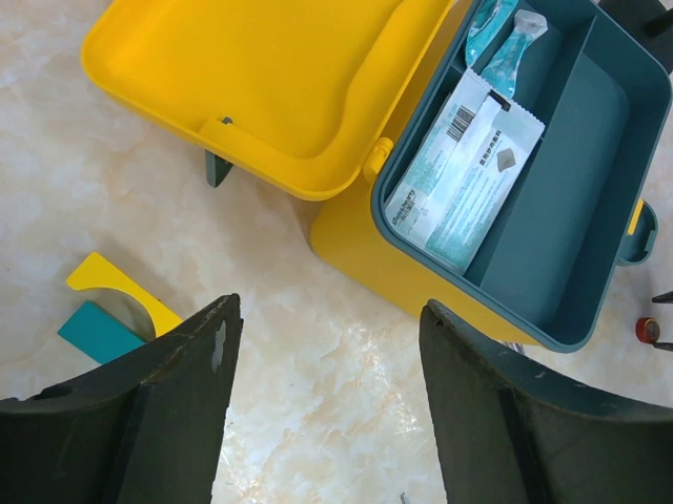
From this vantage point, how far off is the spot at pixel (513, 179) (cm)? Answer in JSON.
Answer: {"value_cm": 26.4}
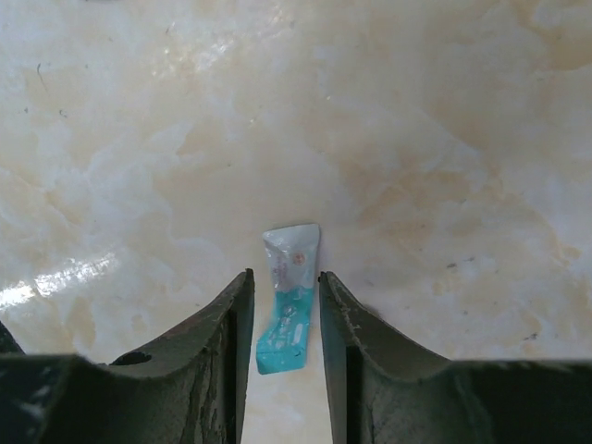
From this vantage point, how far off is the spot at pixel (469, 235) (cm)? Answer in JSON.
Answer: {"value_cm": 16.2}
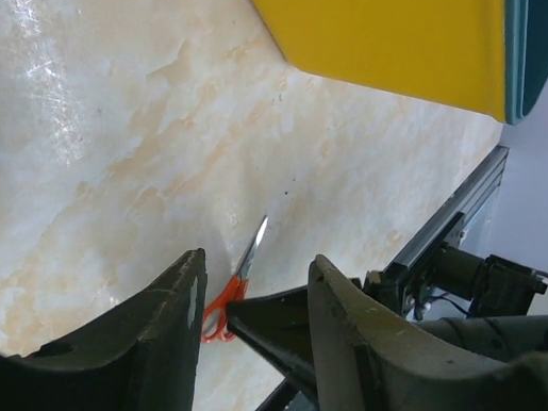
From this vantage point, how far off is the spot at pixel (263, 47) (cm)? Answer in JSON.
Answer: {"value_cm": 25.4}
